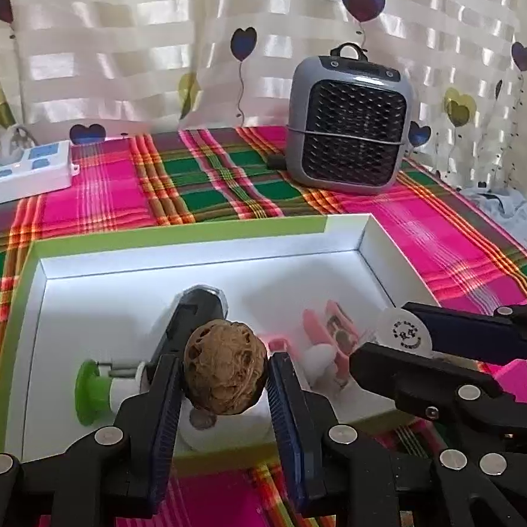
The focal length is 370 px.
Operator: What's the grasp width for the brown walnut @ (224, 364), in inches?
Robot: 1.0 in
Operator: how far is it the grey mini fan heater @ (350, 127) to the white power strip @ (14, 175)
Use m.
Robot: 0.325 m
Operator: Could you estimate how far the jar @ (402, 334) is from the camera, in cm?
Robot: 12.5 cm
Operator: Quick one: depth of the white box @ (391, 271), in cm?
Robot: 23.7 cm
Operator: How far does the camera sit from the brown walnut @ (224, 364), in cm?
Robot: 10.8 cm
